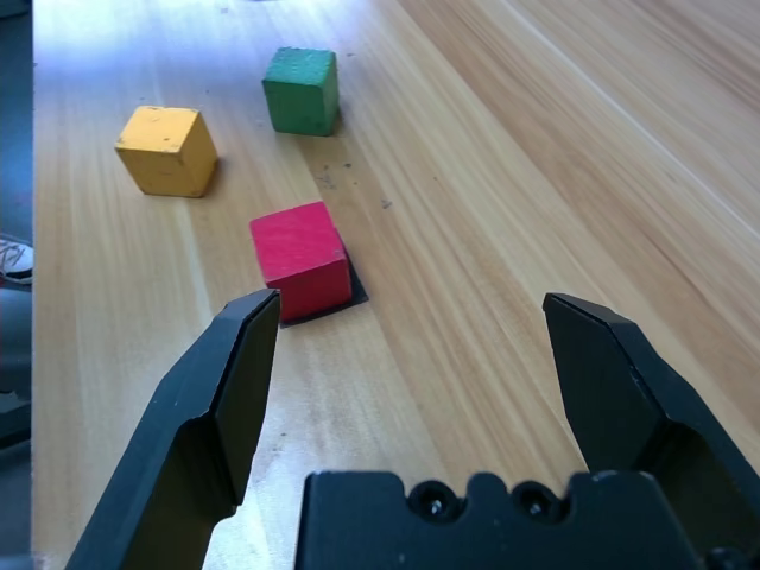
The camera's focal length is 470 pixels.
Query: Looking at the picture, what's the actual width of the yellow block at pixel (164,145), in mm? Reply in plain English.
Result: The yellow block at pixel (164,145) has a width of 59 millimeters.
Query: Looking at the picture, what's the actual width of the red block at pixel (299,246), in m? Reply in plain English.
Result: The width across the red block at pixel (299,246) works out to 0.039 meters.
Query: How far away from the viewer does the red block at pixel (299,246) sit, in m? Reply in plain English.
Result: The camera is separated from the red block at pixel (299,246) by 0.226 meters.
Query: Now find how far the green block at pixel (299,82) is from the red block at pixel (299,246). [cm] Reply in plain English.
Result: The actual distance between the red block at pixel (299,246) and the green block at pixel (299,82) is close to 12.8 centimeters.
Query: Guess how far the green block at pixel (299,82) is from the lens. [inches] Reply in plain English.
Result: The green block at pixel (299,82) lies at roughly 11.6 inches from the camera.
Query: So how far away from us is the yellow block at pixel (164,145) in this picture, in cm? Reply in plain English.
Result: In this image, the depth of the yellow block at pixel (164,145) is roughly 26.7 centimeters.
